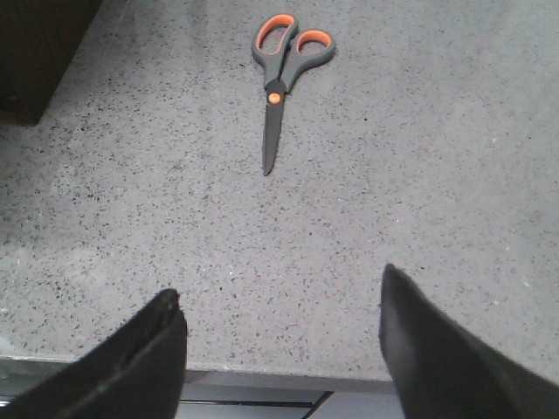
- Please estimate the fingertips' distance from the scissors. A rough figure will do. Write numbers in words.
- Thirty-three centimetres.
